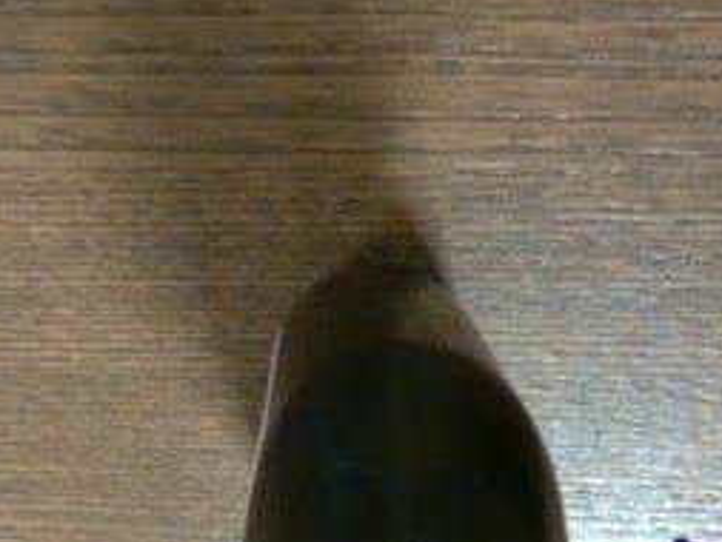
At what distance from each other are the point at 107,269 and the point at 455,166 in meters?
0.060

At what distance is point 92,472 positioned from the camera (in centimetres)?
15.9

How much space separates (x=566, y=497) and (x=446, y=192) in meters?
0.058

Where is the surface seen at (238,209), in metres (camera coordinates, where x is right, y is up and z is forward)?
(-0.020, 0.010, 0.151)

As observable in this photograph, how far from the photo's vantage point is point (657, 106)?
150mm

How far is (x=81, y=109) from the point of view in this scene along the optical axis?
0.146 m

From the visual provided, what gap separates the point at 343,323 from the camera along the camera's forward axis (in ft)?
0.403

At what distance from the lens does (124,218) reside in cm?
15.0

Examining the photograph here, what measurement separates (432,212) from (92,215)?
0.183 ft

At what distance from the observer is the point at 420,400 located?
94mm

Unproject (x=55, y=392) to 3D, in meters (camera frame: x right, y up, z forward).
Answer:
(-0.053, -0.021, 0.156)

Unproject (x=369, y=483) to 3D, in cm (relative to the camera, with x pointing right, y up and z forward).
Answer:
(0.1, -1.9, 8.3)

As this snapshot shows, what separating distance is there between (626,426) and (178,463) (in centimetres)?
7.7

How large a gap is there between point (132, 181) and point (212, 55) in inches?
0.95

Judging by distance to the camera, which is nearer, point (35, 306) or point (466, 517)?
point (466, 517)

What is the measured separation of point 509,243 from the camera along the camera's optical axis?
0.505 ft

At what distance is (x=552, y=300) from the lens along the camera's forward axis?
0.513ft

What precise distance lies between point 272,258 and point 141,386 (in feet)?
0.105

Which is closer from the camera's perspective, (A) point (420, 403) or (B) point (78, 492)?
(A) point (420, 403)

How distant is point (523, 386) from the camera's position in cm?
15.9

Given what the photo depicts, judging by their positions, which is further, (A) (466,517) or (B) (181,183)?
(B) (181,183)
